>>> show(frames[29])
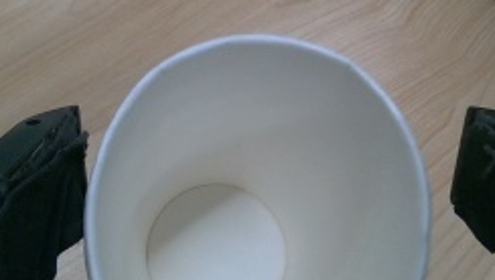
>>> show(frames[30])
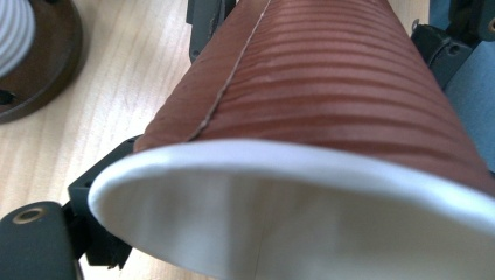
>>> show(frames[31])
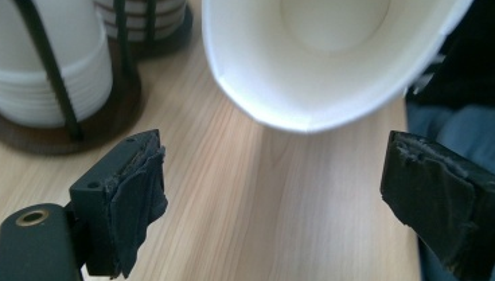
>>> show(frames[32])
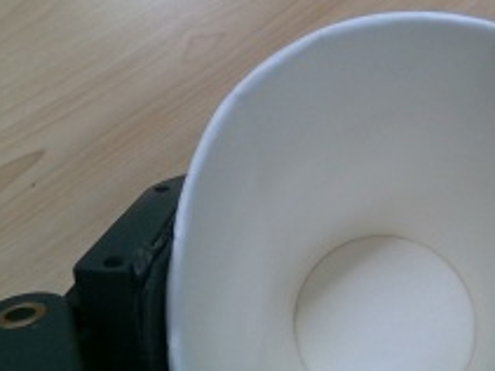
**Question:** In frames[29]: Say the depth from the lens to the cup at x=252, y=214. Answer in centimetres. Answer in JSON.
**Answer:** {"answer_cm": 17.9}

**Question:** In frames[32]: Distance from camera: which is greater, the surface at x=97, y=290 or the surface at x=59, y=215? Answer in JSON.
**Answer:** {"answer": "surface at x=59, y=215"}

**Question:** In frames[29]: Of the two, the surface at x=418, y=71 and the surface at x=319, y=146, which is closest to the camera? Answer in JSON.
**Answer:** {"answer": "surface at x=319, y=146"}

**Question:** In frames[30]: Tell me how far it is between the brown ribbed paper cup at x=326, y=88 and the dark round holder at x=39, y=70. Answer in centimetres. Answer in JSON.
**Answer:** {"answer_cm": 16.5}

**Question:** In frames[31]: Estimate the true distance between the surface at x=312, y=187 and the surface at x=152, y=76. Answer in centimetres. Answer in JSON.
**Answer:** {"answer_cm": 16.1}

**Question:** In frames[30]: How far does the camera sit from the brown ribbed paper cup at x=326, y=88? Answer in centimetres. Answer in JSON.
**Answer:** {"answer_cm": 4.3}

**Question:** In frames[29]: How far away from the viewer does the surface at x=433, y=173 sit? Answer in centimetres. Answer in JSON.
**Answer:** {"answer_cm": 20.3}

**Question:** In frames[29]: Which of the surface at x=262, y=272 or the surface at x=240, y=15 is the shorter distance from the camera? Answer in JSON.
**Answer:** {"answer": "surface at x=262, y=272"}

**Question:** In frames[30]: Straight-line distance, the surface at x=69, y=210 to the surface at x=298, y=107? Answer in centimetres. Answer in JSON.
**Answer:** {"answer_cm": 6.6}

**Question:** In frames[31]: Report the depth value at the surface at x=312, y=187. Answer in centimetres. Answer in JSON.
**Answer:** {"answer_cm": 23.1}

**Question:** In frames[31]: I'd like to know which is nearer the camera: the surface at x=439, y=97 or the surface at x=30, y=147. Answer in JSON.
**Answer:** {"answer": "surface at x=30, y=147"}

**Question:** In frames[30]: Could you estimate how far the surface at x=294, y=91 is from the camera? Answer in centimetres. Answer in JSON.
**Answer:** {"answer_cm": 4.3}

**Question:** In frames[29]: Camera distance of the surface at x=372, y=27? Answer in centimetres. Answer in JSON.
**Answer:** {"answer_cm": 23.0}

